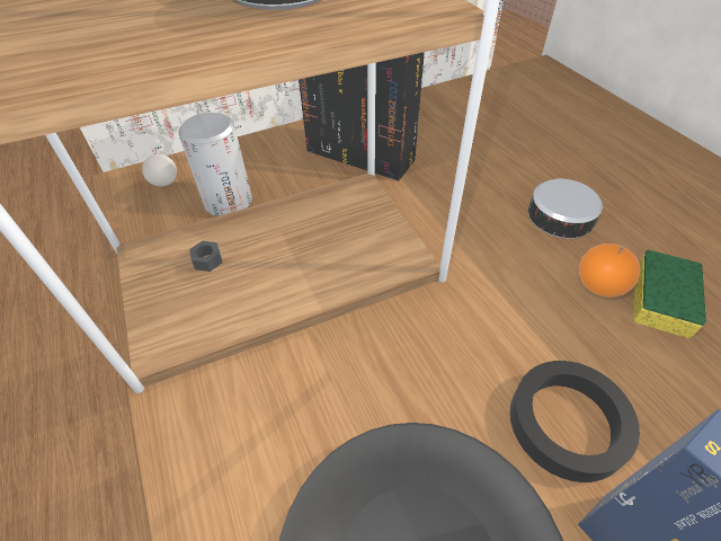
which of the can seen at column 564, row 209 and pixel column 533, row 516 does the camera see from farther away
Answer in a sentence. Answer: In terms of distance to the camera, between the can seen at column 564, row 209 and pixel column 533, row 516 the larger belongs to the can seen at column 564, row 209.
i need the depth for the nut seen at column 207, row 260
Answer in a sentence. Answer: The nut seen at column 207, row 260 lies at roughly 53.2 centimetres from the camera.
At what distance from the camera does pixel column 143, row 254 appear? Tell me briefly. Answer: The scene depth at pixel column 143, row 254 is 56.4 centimetres.
